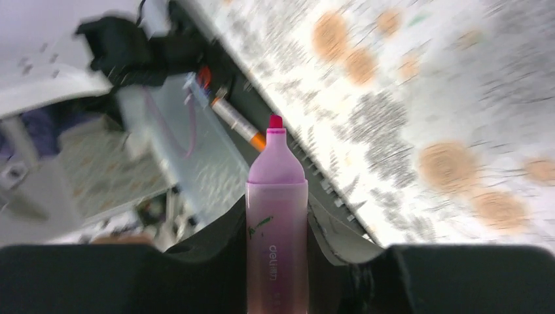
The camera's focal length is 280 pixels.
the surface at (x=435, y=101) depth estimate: 200 millimetres
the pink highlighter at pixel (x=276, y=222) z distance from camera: 103 millimetres
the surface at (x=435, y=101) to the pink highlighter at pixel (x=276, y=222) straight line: 162 millimetres
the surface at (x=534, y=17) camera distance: 149 millimetres
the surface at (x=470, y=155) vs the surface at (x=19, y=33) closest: the surface at (x=470, y=155)
